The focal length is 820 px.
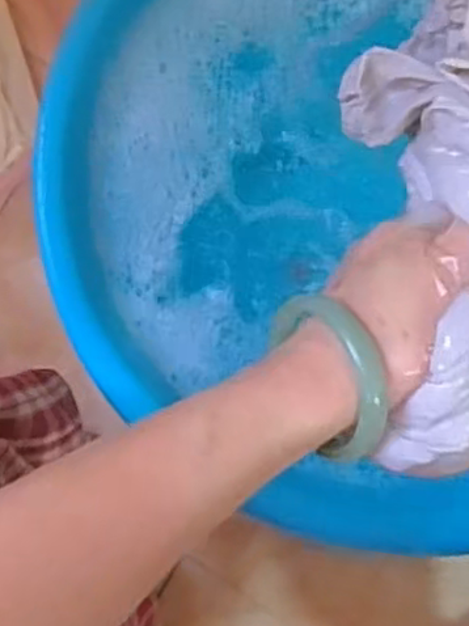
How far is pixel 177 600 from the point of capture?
72.6cm

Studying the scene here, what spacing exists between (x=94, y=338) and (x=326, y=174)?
20.8 centimetres

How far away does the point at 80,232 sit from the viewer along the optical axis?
58.0cm

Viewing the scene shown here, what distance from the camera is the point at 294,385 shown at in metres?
0.315

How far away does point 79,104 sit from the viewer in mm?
581

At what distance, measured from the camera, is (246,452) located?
30.8cm

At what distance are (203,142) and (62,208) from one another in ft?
0.397

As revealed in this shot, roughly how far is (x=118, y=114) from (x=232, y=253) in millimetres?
134

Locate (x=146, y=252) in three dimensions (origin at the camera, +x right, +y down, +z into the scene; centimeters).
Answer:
(-6.7, -4.6, 60.5)

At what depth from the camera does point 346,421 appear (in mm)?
325

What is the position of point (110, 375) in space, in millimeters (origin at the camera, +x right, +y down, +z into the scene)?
(-87, 41, 569)

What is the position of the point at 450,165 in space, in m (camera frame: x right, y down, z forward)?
(0.085, -0.060, 0.338)

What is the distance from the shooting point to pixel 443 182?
34.1 centimetres

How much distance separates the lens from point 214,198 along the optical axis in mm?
608

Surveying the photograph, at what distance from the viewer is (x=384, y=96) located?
1.255 ft
